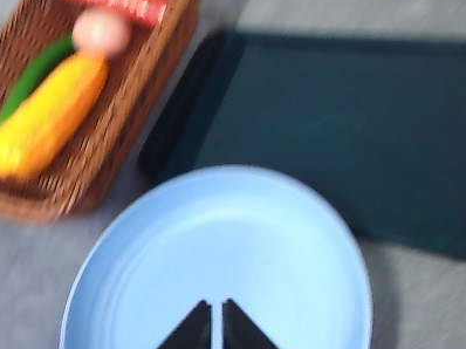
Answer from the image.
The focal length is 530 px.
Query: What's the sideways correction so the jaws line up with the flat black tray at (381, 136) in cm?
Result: right 11.3 centimetres
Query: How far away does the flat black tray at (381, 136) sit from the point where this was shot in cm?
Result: 35.8 centimetres
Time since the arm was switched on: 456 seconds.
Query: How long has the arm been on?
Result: The arm has been on for 456 seconds.
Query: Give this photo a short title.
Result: Tabletop with plate, tray and basket
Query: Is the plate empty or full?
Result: The plate is empty.
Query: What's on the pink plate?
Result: The plate is light blue, and it's empty.
